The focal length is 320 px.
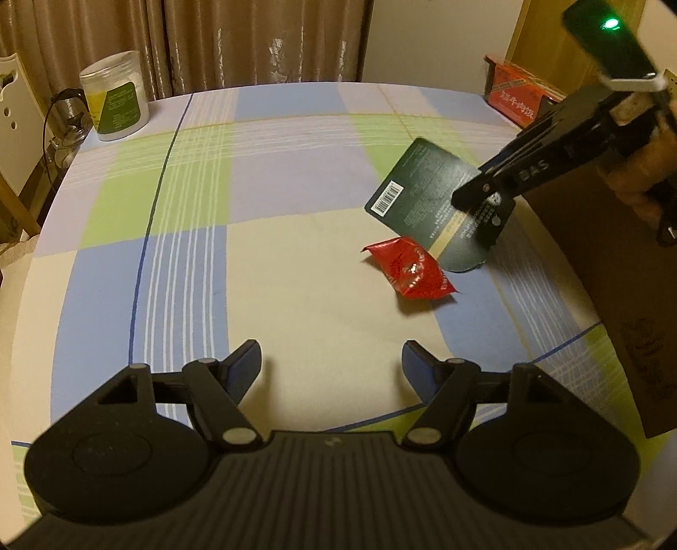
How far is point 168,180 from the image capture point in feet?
0.914

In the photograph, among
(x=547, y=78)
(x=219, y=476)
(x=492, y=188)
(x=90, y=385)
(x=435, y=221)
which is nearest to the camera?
(x=219, y=476)

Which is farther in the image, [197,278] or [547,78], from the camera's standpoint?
[547,78]

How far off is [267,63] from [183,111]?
1.031 meters

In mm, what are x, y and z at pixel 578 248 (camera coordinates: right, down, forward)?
(260, -23, 259)

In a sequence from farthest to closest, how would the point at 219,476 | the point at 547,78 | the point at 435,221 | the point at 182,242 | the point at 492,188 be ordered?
the point at 547,78
the point at 435,221
the point at 182,242
the point at 492,188
the point at 219,476

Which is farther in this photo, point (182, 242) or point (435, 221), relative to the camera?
point (435, 221)

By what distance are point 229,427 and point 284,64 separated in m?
1.443

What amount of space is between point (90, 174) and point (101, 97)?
99 millimetres

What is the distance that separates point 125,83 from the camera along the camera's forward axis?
27.2cm

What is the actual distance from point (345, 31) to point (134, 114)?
1131 millimetres

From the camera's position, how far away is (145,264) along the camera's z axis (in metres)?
0.222

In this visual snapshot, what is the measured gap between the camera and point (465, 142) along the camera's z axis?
37.9 centimetres

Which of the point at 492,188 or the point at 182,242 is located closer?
the point at 492,188

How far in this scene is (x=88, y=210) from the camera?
24.5 cm

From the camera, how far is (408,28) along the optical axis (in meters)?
0.796

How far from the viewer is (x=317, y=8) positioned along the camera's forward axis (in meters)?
0.948

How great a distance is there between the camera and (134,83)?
0.286 metres

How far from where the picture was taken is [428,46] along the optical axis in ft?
2.412

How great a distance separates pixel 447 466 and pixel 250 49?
1.454 meters

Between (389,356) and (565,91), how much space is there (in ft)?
2.841

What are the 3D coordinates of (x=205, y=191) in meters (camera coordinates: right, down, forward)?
(-0.120, -0.074, 0.273)

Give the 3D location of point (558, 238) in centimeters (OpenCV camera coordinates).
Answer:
(25.2, -3.5, 28.6)
